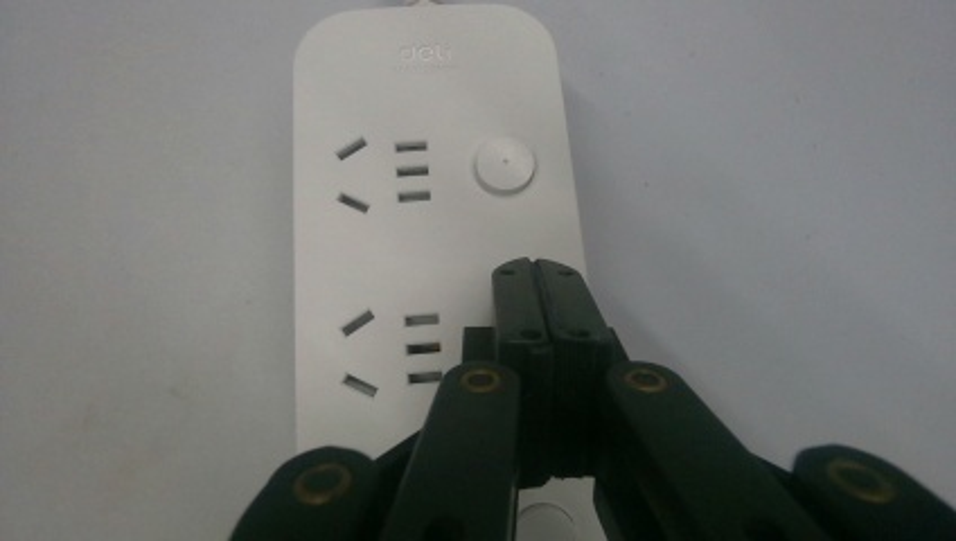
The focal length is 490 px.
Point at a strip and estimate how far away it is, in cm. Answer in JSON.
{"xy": [436, 204], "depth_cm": 11.6}
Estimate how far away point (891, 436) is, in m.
0.140
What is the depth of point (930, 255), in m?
0.153
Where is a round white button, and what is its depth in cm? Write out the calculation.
Pixel: (503, 165)
Edges: (474, 166), (535, 166)
Size in pixels = 535 - 474 = 61 px
True size: about 1.5 cm
Depth = focal length * true size / size in pixels = 490 * 1.5 / 61 = 12.0 cm
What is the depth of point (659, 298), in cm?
14.5
